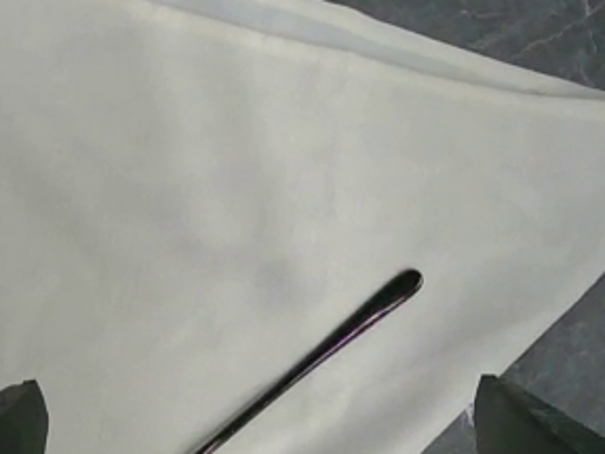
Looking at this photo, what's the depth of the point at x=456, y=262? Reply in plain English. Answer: Around 15.2 inches.
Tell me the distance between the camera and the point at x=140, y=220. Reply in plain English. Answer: Roughly 12.9 inches from the viewpoint.
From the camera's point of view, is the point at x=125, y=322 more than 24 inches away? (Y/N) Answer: N.
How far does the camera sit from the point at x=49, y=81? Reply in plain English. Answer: 12.6 inches, roughly.
